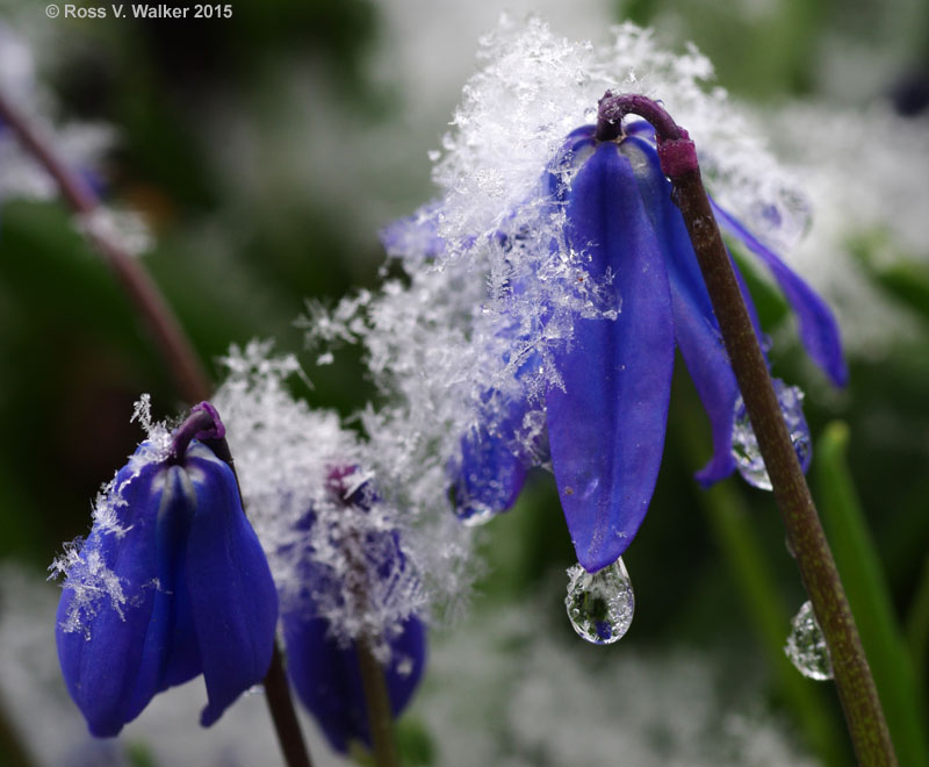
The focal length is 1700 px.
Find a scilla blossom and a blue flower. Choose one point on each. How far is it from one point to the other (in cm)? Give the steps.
Scilla blossom: at (165, 589), depth ≈ 5.3 cm
Blue flower: at (626, 346), depth ≈ 5.3 cm
Offset across the image ≈ 1.6 cm
Depth offset = 5.3 − 5.3 = 0.0 cm
Total distance = √(offset across the image² + depth offset²) = √(1.6² + 0.0²) = 1.6 cm
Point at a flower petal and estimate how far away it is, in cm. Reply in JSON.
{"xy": [612, 370], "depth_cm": 5.3}
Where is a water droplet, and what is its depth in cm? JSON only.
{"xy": [750, 443], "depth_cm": 5.7}
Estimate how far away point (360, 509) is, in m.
0.060
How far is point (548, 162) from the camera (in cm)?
5.4
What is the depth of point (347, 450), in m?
0.060
